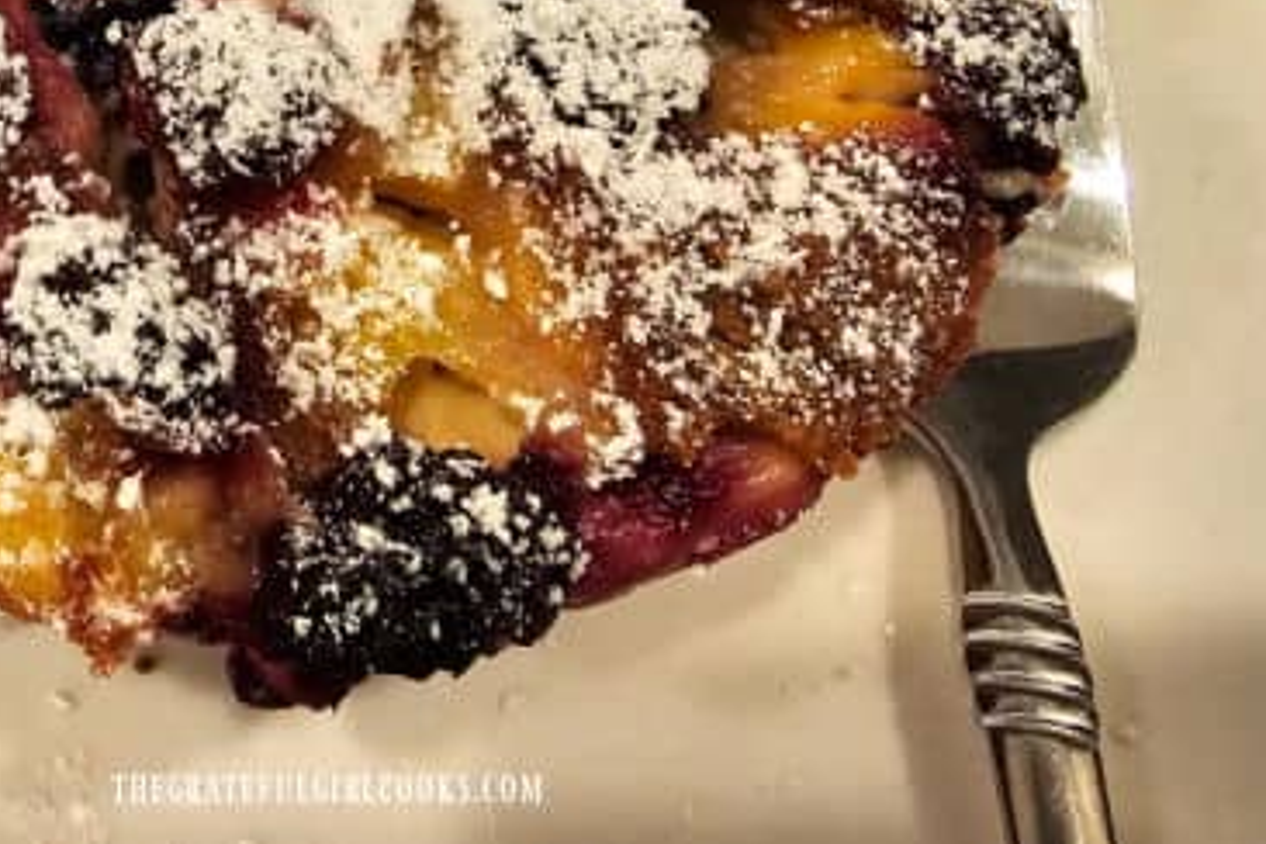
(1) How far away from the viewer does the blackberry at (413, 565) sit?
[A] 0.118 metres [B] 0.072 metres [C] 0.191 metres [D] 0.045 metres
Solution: C
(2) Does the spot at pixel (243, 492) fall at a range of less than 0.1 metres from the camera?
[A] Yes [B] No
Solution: B
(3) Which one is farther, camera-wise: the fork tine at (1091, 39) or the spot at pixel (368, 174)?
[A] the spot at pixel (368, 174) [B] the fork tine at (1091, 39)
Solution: B
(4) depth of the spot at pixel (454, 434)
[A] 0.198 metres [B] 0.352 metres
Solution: A
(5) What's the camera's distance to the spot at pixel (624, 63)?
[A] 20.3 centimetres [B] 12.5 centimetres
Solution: A
